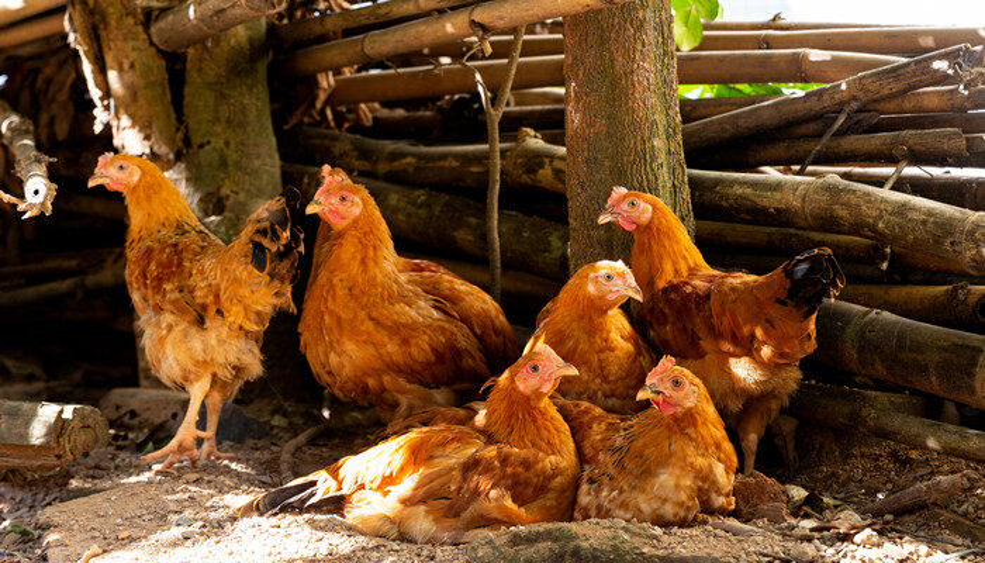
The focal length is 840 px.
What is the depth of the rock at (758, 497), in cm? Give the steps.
Edges: (734, 495), (788, 495)
True size ≈ 23.0 cm
Size in pixels = 788 - 734 = 54 px
Depth = focal length × true size / size in pixels = 840 × 23.0 / 54 = 357.8 cm
